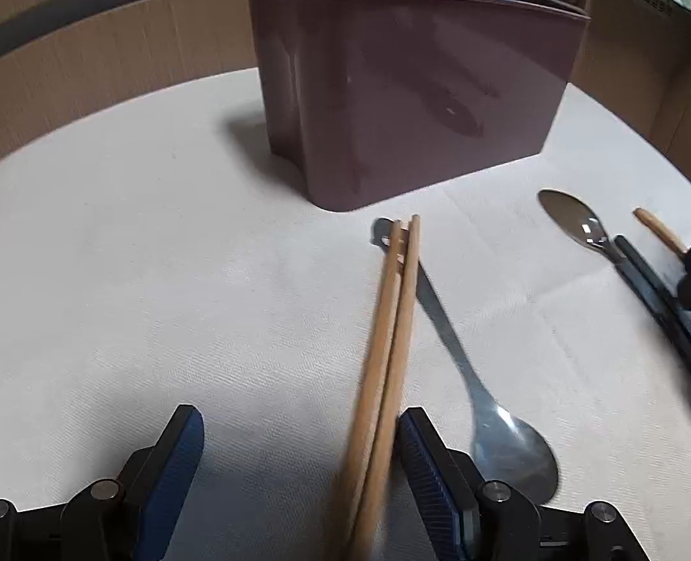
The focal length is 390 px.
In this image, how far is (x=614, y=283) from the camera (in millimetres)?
168

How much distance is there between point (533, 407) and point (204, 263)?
5.68 inches

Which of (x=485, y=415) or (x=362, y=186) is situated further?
(x=362, y=186)

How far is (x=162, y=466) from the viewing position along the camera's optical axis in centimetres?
7.6

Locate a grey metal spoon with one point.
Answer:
(510, 442)

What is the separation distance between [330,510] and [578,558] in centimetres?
7.3

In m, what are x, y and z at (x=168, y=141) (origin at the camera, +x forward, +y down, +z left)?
(0.223, -0.092, 0.111)

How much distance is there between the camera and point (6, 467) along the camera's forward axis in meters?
0.095

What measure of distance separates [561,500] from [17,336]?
0.762 feet

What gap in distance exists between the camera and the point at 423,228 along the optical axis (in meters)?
0.180

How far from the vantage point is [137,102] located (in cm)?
26.3

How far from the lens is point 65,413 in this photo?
113 millimetres

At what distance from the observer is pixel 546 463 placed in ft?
0.373

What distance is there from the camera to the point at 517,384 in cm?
13.3

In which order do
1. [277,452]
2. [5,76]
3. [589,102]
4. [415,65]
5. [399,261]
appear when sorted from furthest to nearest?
[589,102] → [5,76] → [399,261] → [415,65] → [277,452]

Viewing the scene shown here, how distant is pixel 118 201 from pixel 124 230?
0.028m

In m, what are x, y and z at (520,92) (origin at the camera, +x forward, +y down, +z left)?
(0.178, -0.101, -0.096)

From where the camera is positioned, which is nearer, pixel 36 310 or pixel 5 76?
pixel 36 310
